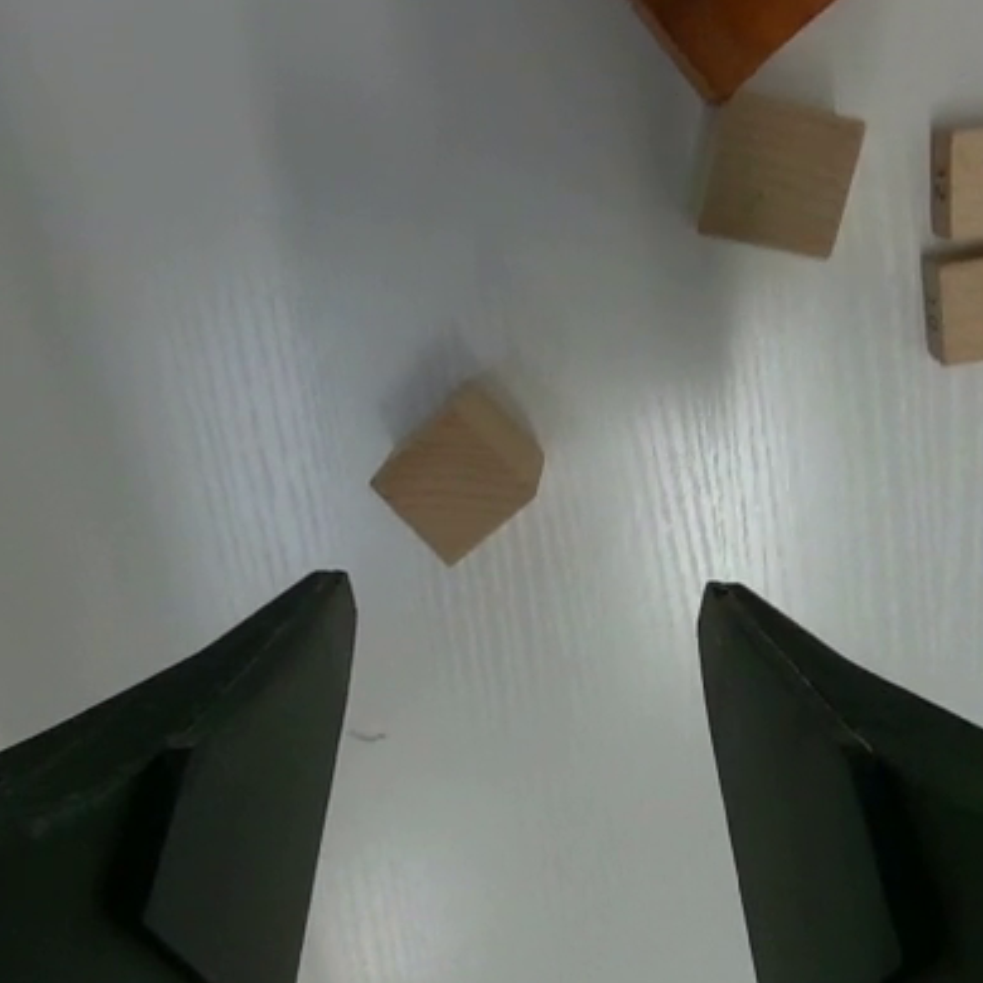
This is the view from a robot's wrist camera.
Looking at the gripper, is the reddish-brown wood block at 727,1 off to its left or its right?
Looks like right.
If I'm looking through this camera, how far away is the reddish-brown wood block at 727,1 (centimetres)?
Roughly 21.0 cm from the viewpoint.
